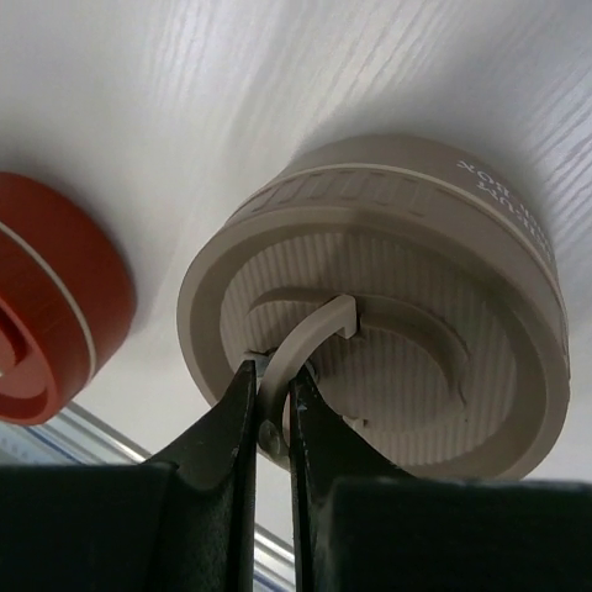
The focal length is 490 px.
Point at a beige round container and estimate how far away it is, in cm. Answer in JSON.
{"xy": [449, 379], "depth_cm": 12.9}
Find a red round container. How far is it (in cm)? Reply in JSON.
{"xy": [15, 292], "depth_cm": 18.7}
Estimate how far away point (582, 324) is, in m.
0.169
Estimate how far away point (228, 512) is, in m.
0.045
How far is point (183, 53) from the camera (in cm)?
16.6
